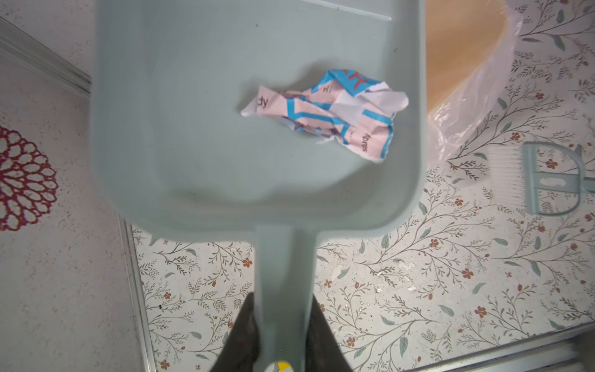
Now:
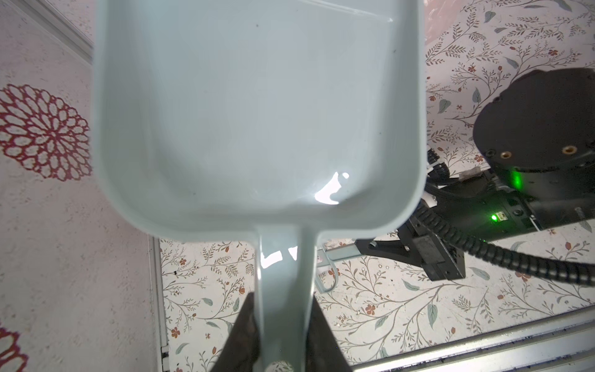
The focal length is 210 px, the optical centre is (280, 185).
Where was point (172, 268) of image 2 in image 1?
[157, 302]
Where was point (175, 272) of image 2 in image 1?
[160, 306]
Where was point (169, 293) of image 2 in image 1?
[155, 327]
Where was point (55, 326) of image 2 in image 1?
out of view
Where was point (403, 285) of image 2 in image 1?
[381, 320]
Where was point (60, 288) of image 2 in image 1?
[34, 352]
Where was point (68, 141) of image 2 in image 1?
[15, 177]
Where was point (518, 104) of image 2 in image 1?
moved
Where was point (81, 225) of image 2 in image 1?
[47, 275]
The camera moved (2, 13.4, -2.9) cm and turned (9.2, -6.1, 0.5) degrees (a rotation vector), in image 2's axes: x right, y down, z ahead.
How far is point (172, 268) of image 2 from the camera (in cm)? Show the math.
Same point in image 1: (157, 302)
Lens distortion: small, but non-square pixels can throw off triangulation
Depth ≈ 44.9 cm
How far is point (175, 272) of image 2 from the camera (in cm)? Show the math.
Same point in image 1: (160, 306)
Lens distortion: small, but non-square pixels can throw off triangulation
Depth ≈ 44.5 cm
